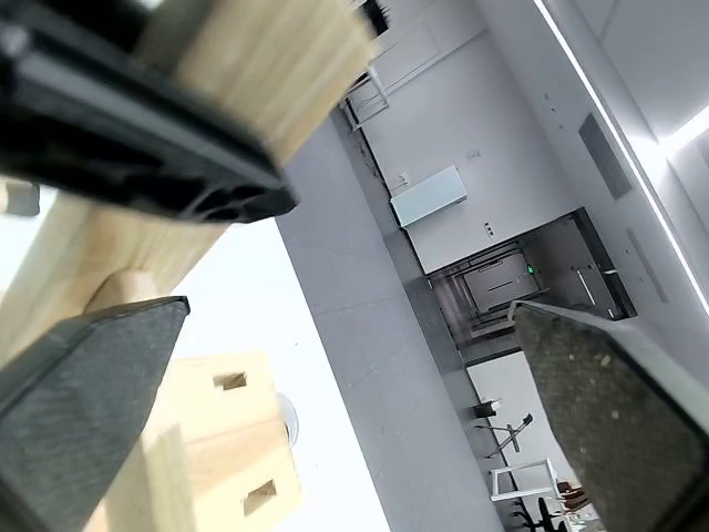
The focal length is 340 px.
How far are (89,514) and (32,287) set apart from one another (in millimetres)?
126

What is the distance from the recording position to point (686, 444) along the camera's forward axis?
4.8 cm

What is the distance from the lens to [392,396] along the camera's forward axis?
2521mm

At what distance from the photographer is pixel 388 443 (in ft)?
6.963

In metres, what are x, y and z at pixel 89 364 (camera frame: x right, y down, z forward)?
(-0.055, 0.016, 0.070)

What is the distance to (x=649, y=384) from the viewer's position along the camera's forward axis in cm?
5.1

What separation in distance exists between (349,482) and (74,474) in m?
0.461

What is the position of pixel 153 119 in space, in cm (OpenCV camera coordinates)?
(-4.4, -3.7, 7.5)

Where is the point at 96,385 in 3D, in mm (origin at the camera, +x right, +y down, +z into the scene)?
(-55, 22, 73)

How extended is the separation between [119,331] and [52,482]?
0.103 ft

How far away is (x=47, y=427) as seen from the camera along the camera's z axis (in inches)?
2.45

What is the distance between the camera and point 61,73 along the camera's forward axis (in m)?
0.069

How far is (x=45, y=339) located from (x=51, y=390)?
0.041 feet

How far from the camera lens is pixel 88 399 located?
71 millimetres

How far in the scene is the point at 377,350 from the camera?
8.592ft

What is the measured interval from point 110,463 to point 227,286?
1.142 ft

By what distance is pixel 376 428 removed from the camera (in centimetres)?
206.8

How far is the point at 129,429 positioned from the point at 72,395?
0.93 inches
